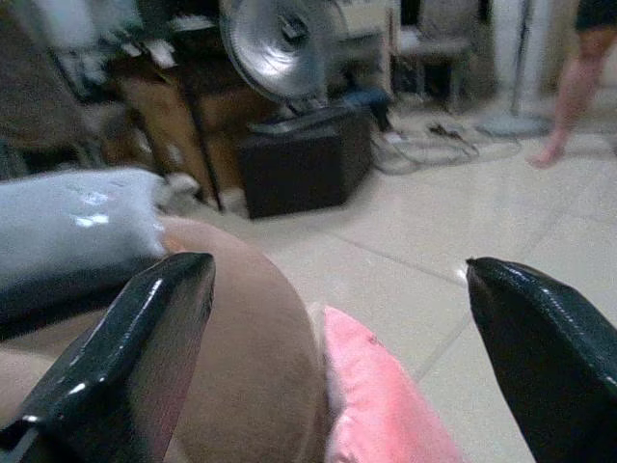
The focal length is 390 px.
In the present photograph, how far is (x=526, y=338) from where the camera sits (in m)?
0.078

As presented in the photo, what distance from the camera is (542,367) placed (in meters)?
0.073

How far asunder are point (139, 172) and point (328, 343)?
1.204 feet

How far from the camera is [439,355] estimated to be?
84.8cm

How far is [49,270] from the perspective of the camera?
42.3cm

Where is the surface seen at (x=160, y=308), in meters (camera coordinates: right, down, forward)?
(-0.028, 0.014, 0.072)

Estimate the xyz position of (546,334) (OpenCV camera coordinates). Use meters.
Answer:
(0.042, 0.018, 0.071)

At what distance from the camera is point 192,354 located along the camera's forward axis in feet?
0.309

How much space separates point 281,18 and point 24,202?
1.074m

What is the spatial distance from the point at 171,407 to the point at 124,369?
0.079ft

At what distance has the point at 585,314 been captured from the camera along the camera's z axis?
0.227 ft

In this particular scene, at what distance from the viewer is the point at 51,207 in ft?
1.519

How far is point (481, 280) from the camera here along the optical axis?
9.7 centimetres

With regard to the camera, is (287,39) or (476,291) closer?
(476,291)

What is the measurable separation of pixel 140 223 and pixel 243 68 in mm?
942

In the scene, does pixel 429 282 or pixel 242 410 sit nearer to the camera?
pixel 242 410

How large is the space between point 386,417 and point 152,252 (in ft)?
1.020

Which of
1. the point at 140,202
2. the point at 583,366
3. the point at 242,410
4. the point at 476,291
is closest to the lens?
the point at 583,366

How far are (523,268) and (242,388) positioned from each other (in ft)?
1.160

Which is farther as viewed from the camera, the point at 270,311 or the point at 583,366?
the point at 270,311

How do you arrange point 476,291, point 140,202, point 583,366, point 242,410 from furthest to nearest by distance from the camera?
1. point 140,202
2. point 242,410
3. point 476,291
4. point 583,366

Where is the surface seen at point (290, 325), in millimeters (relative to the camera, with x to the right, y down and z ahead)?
(-25, 111, 472)

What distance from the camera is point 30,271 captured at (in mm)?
421
